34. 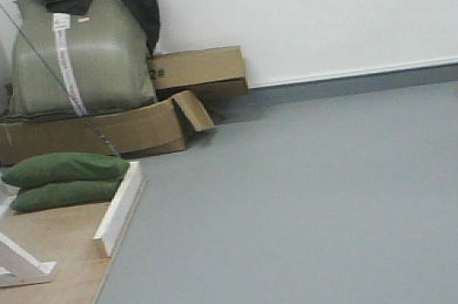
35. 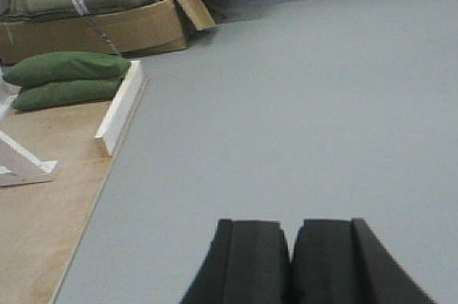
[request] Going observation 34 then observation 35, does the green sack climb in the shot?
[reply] Yes.
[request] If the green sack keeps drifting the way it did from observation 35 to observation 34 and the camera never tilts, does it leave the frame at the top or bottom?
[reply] Bottom.
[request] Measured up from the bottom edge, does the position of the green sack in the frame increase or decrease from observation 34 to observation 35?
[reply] Increase.
